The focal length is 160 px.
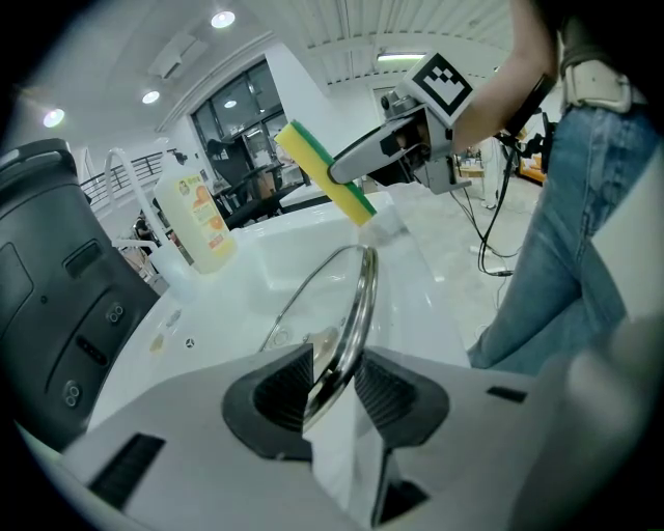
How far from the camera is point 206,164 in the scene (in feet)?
11.248

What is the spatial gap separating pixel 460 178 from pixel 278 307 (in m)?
0.420

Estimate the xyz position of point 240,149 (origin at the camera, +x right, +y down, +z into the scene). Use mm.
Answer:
(-2765, -3432, 3597)

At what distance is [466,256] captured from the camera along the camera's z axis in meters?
1.047

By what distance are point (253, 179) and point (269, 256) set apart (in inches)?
47.17

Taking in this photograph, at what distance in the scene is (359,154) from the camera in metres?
0.137

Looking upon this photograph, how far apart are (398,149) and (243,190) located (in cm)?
147.7

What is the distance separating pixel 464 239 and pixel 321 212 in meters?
1.489

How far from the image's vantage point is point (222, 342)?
256 millimetres

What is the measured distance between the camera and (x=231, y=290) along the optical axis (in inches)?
12.26

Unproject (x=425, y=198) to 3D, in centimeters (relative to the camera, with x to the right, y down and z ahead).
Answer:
(131.5, -96.0, 195.2)

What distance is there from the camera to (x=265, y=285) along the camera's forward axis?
0.397 m

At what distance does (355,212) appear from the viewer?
0.191 meters

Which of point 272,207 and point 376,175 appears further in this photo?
point 272,207

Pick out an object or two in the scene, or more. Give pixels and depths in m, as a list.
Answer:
- yellow-and-green sponge [324, 171]: 0.156 m

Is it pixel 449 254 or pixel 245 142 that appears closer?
pixel 449 254

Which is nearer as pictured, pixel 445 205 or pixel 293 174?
pixel 445 205

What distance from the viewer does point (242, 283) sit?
0.339 meters
